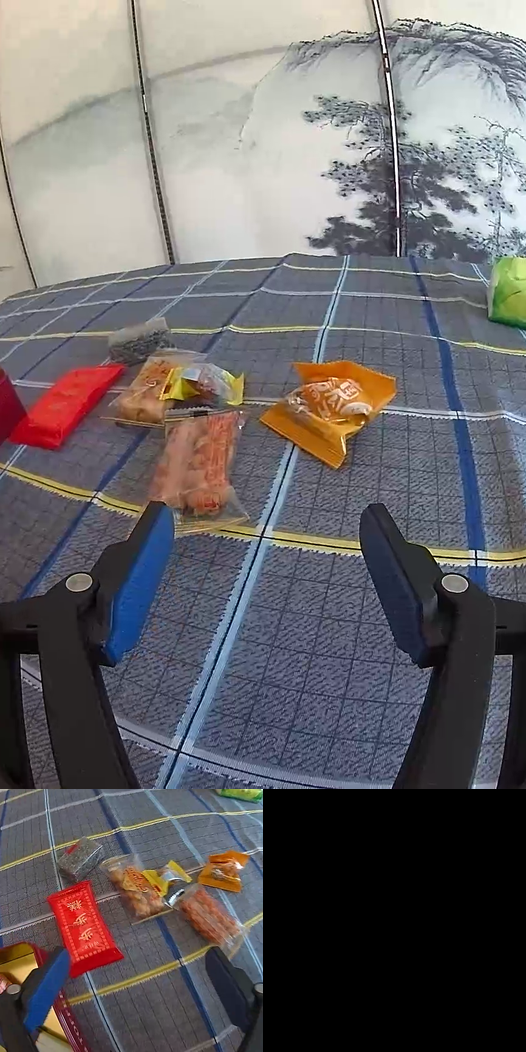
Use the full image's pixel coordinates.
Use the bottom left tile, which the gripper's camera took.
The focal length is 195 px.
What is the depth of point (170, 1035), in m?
0.17
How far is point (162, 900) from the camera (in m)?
0.23
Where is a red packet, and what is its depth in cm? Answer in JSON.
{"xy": [84, 927], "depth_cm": 21.3}
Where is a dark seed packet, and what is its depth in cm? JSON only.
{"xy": [79, 861], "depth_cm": 23.8}
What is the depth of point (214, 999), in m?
0.19
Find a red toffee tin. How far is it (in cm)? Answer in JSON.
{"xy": [35, 949], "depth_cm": 16.2}
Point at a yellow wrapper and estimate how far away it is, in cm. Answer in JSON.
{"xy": [164, 878], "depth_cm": 23.7}
